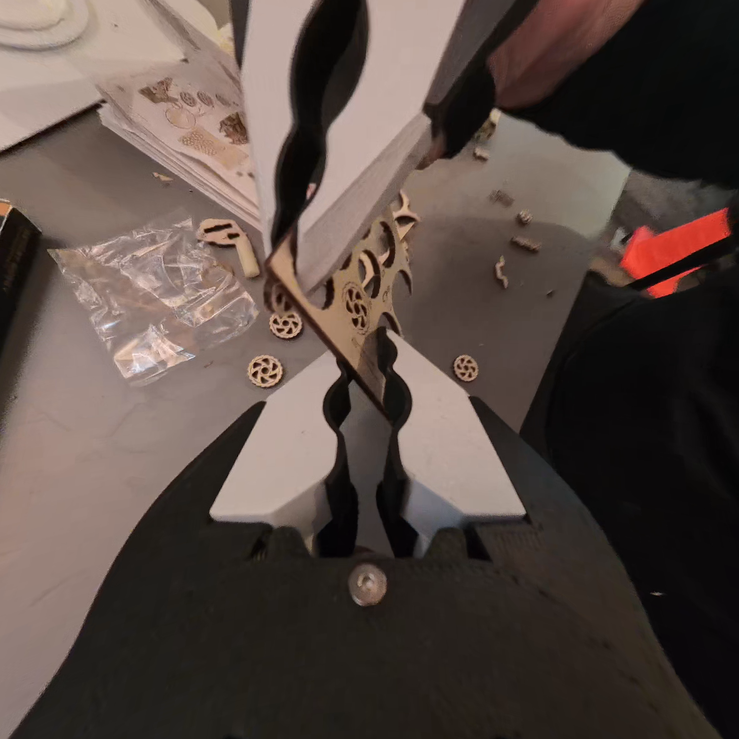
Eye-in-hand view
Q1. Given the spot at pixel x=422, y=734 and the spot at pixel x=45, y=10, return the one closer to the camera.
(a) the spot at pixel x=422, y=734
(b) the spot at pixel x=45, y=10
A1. a

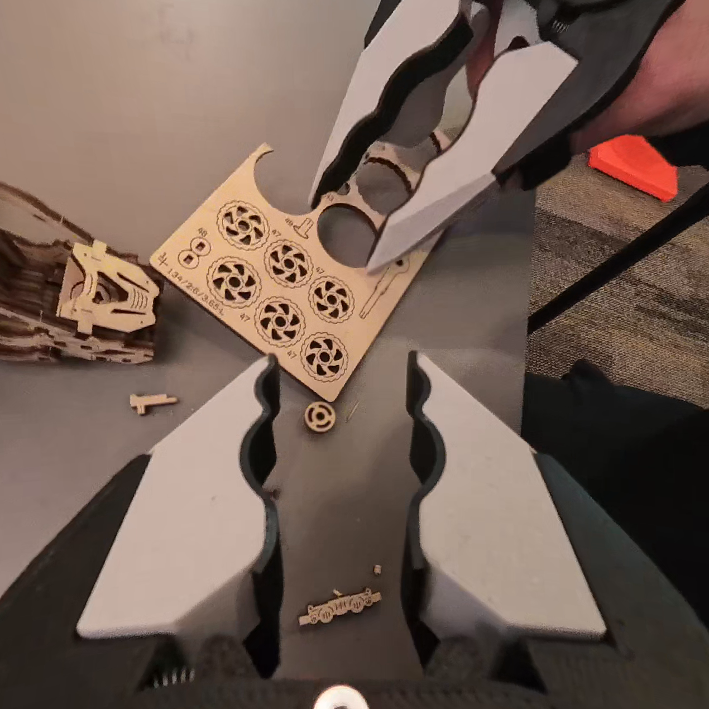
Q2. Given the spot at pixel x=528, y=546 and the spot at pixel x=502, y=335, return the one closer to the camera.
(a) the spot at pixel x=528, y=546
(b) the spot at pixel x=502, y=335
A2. a

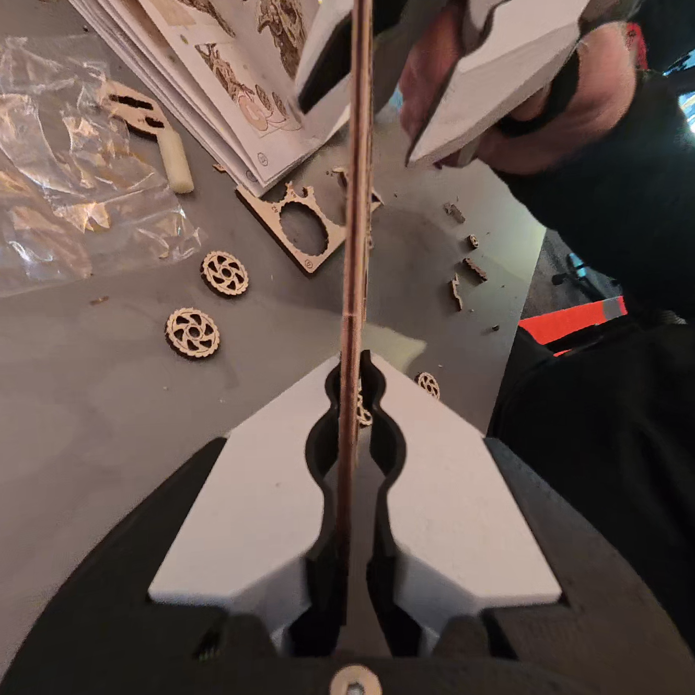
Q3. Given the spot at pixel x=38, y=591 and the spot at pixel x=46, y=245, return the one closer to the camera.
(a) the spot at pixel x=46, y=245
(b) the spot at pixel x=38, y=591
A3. b

